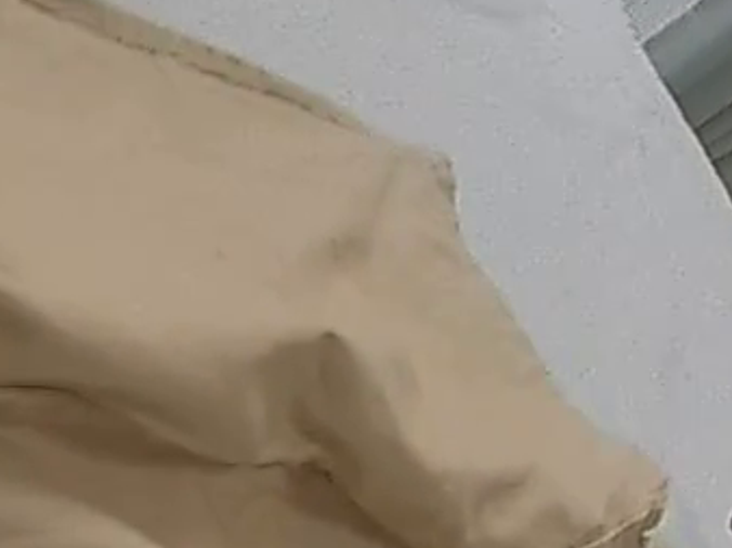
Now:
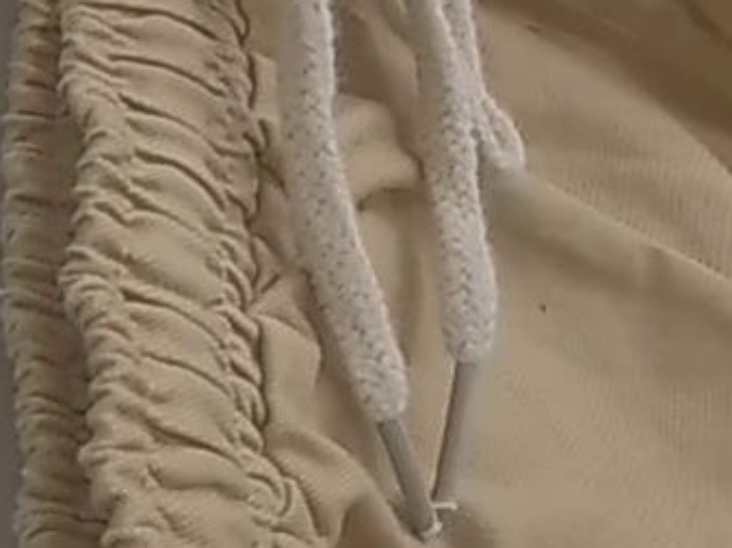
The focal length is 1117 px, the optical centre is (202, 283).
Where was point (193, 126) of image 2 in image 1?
out of view
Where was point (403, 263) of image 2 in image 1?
out of view
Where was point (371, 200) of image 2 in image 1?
out of view
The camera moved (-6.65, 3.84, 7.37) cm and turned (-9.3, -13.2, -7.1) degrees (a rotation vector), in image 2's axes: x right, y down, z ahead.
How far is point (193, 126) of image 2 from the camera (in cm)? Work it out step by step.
In image 1: out of view, so can't triangulate
Estimated depth ≈ 12.5 cm
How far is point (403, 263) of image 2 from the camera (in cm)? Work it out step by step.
In image 1: out of view, so can't triangulate
Estimated depth ≈ 15.2 cm
